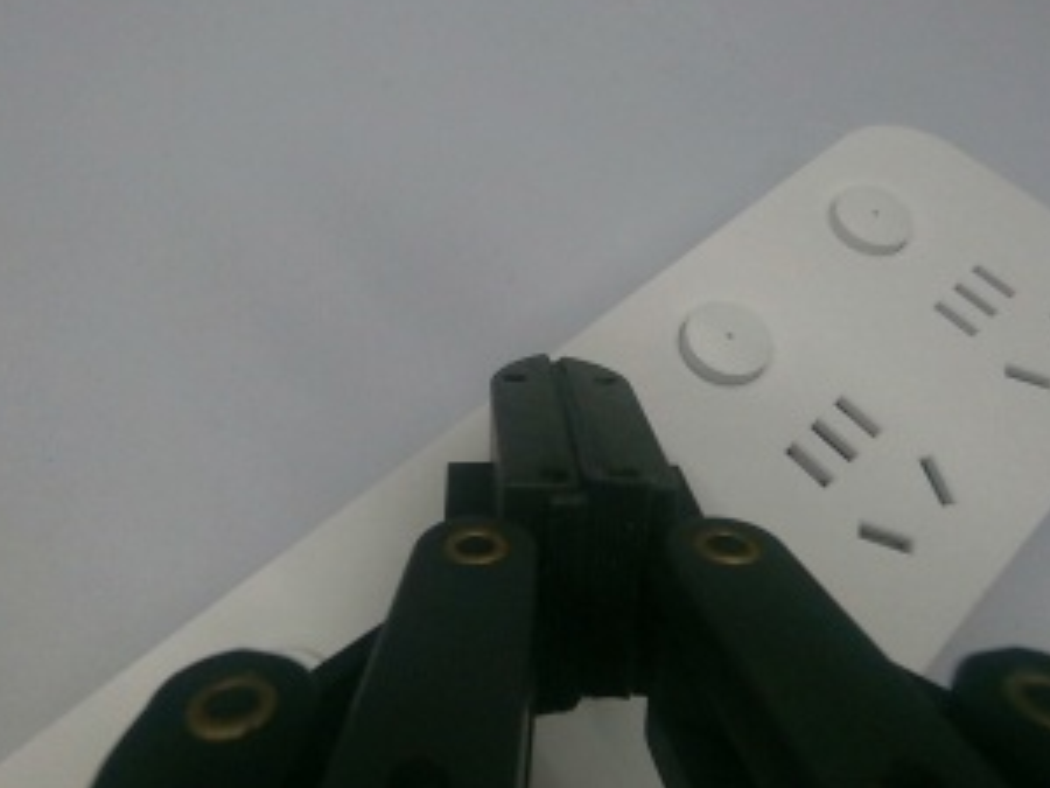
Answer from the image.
the white power strip at (887, 355) distance to camera - 12 centimeters
the round button at (722, 334) depth (from camera) - 12 centimeters
